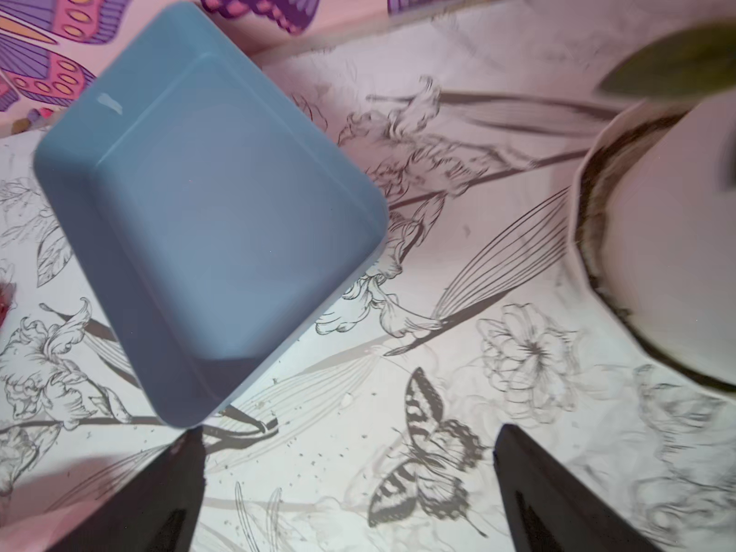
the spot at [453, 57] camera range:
23.5 centimetres
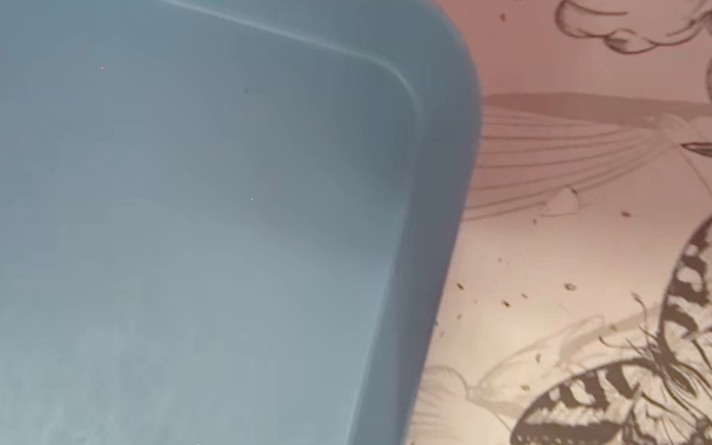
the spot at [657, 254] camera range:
15.9 centimetres
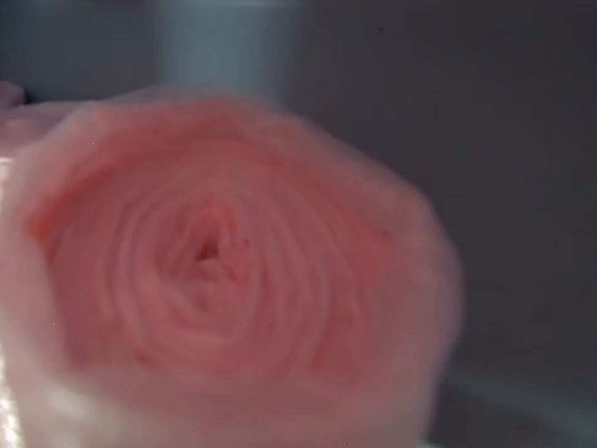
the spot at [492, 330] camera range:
9.1 centimetres
